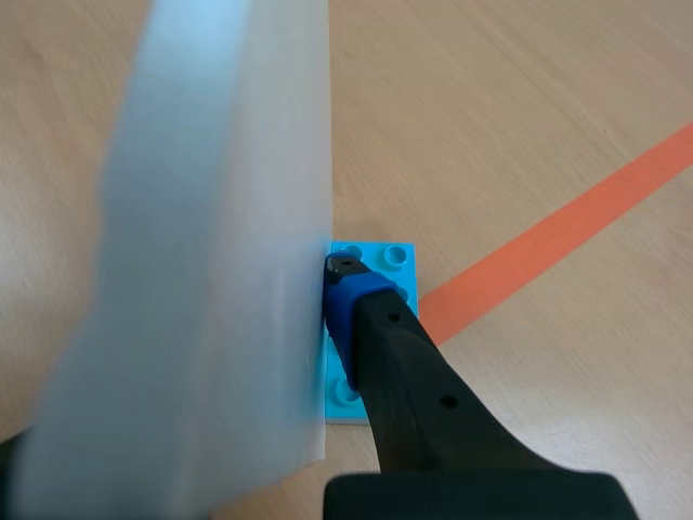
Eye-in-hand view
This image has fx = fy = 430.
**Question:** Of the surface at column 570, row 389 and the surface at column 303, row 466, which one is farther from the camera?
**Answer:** The surface at column 570, row 389.

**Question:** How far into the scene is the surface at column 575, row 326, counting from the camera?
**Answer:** 0.196 metres.

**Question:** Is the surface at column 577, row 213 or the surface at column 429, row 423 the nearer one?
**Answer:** The surface at column 429, row 423.

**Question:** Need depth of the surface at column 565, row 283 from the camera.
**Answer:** 0.206 metres.

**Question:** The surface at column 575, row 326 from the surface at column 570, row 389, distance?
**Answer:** 0.030 metres.

